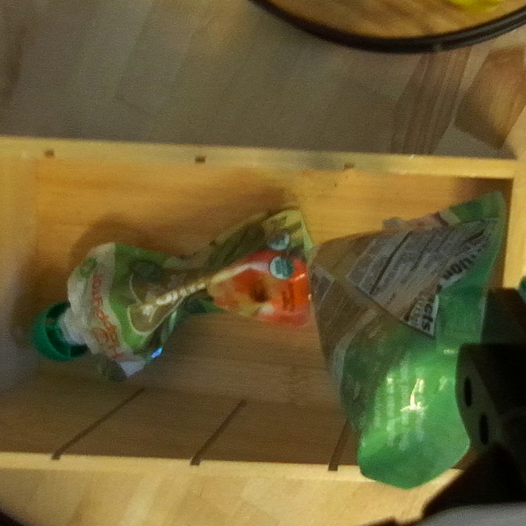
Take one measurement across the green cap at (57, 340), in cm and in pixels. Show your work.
Actual size ≈ 3.1 cm
Opposite edges: (45, 310), (66, 360)
Size in pixels = √((66 − 45)² + (360 − 310)²) = 54 px
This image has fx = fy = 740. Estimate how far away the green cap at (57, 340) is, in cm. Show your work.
Distance from the camera = focal length × actual size ÷ size in pixels = 740 × 3.1 ÷ 54 = 42.5 cm
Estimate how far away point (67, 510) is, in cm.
46.3
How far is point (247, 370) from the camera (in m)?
0.410
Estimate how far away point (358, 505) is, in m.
0.419
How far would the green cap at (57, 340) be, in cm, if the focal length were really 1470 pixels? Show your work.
Distance from the camera = focal length × actual size ÷ size in pixels = 1470 × 3.1 ÷ 54 = 84.4 cm
